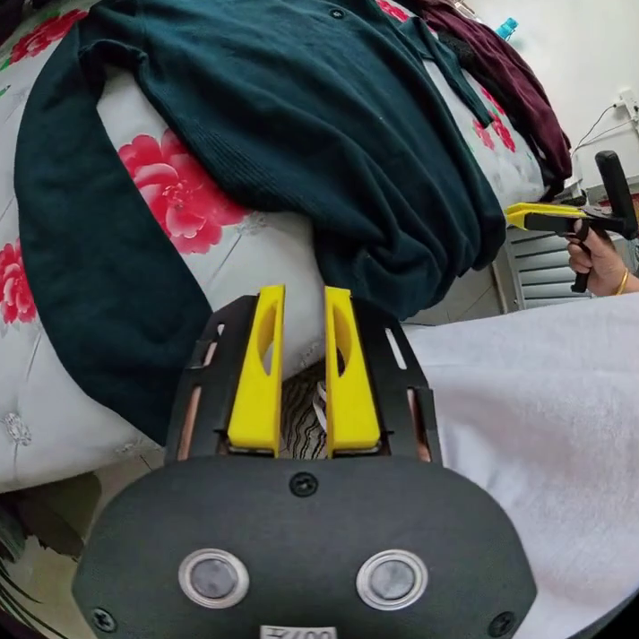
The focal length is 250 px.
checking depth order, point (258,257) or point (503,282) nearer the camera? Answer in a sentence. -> Point (258,257) is closest.
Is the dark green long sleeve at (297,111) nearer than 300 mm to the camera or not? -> yes
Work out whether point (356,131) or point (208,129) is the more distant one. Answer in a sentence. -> Point (356,131) is deeper.
